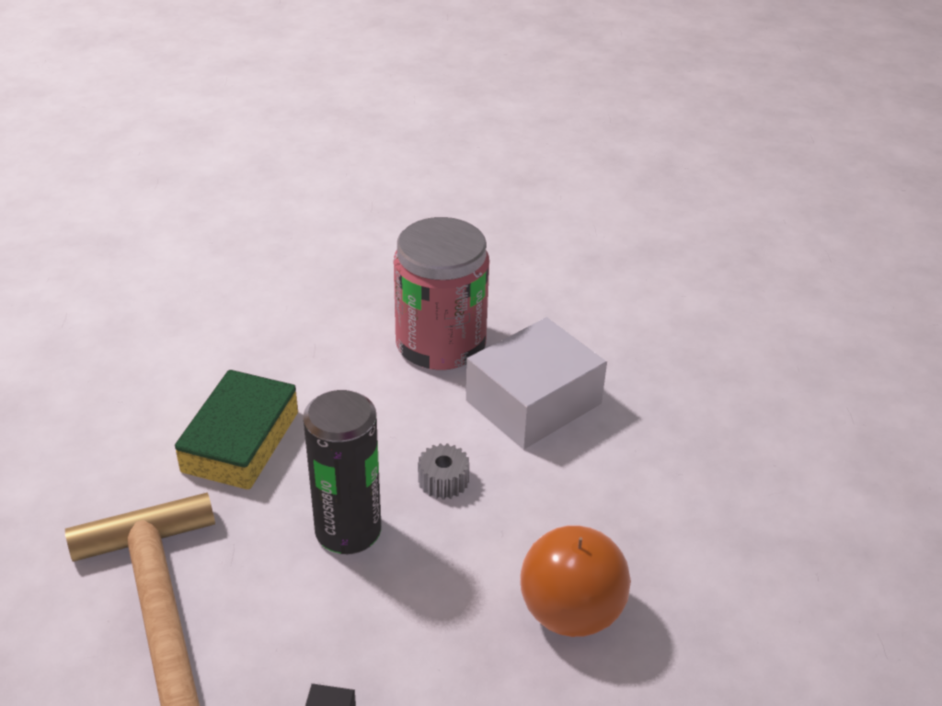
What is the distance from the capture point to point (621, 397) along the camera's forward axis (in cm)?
103.6

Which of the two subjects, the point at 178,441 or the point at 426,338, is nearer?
the point at 178,441

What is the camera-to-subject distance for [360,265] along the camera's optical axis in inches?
46.39

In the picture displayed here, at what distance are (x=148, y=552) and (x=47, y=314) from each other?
1.163ft

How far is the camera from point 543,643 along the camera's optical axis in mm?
834

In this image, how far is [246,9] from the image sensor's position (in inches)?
64.35

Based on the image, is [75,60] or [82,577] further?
[75,60]

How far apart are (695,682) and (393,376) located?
1.297ft

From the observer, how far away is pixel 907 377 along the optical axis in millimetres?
1066

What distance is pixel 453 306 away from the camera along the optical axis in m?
1.00

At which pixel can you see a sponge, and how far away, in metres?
(237, 429), 0.946 metres

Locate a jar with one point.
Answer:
(441, 292)

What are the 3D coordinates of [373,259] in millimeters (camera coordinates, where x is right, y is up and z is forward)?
(-102, 97, 1186)

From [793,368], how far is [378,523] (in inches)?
17.11

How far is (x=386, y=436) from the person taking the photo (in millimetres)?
992

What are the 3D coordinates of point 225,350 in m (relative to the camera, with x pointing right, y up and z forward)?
(-0.231, 0.002, 1.072)

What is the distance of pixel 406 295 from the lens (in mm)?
1009

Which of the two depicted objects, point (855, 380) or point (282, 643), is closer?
point (282, 643)

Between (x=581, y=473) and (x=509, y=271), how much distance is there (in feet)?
0.95
